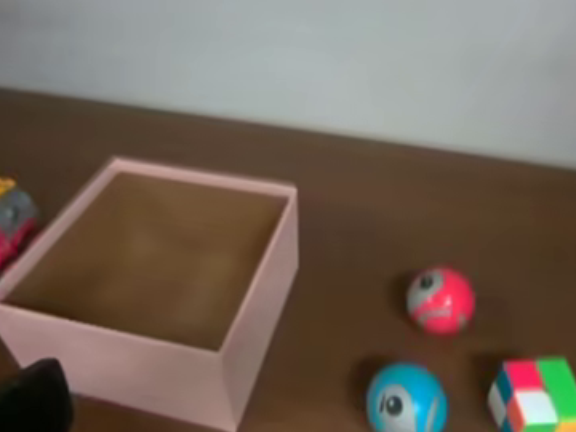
1. What horizontal-and-vertical displacement aligns the gripper with the colour cube @ column 536, row 399, in mm?
Right by 156 millimeters, down by 219 millimeters
2. Test item: indicate whether the blue toy @ column 405, row 392 is located left or right of the gripper.
Right
3. Does the ball @ column 440, row 296 appear on the right-hand side relative to the gripper? Answer yes or no.
Yes
4. What's the image-vertical offset of the blue toy @ column 405, row 392 from the gripper's line in the wrist camera, in mm?
Down by 210 millimeters
